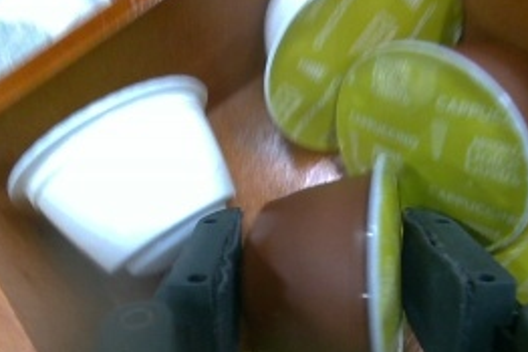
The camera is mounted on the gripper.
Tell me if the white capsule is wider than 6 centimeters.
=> No.
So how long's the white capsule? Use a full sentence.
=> Physically, the white capsule is about 4.5 centimeters in length.
